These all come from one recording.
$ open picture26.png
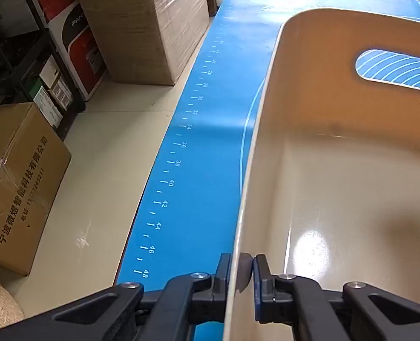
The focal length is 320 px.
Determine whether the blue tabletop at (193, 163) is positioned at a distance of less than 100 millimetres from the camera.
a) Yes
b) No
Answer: b
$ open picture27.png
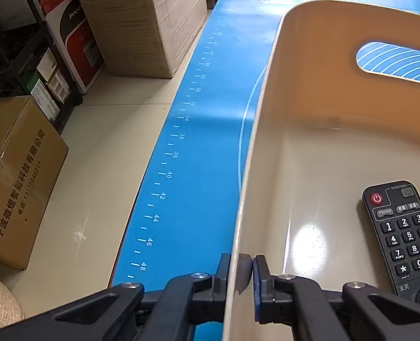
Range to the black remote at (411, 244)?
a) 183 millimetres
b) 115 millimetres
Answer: a
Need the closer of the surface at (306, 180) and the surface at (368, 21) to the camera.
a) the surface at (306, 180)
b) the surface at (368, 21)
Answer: b
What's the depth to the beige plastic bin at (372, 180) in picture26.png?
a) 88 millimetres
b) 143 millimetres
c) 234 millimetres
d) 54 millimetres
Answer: c
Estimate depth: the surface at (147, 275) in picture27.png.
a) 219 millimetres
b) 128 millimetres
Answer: a
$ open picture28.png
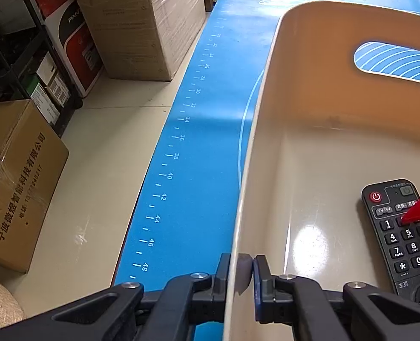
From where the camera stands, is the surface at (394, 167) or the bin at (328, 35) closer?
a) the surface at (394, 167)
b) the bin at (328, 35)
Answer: b
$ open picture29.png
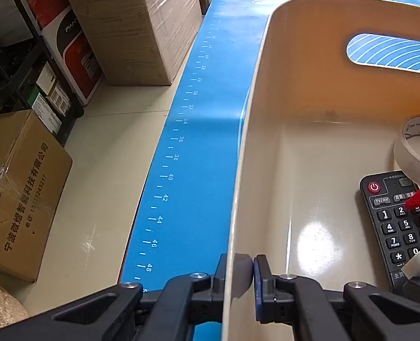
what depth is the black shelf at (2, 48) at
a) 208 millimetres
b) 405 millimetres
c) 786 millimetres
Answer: c
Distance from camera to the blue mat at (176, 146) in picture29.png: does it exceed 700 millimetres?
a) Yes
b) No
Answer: b
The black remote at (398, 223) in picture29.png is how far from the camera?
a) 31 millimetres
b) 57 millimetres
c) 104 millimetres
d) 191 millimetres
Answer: d
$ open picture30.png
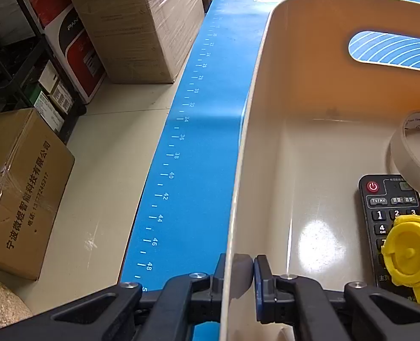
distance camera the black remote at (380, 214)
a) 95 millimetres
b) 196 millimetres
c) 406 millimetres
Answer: b
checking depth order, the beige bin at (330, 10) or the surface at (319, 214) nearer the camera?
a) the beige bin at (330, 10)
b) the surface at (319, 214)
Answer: a
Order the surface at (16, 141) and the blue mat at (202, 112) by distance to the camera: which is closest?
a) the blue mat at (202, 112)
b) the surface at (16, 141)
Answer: a
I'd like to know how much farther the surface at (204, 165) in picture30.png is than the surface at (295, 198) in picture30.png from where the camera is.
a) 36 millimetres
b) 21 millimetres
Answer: a
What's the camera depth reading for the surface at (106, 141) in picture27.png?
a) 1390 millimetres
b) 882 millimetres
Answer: b
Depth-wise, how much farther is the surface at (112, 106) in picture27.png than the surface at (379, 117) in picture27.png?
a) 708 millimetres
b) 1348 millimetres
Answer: a
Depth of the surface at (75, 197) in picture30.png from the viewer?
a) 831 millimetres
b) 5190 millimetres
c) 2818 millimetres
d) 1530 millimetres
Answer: a
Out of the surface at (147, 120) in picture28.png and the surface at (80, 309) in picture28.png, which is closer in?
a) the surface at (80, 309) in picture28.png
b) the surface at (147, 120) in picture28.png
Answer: a
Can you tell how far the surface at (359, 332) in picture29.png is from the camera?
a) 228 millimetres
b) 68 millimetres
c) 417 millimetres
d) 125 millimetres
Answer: b
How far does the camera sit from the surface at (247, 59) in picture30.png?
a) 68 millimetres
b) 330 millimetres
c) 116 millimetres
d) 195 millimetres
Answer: b
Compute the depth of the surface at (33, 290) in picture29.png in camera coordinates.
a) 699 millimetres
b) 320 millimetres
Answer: a
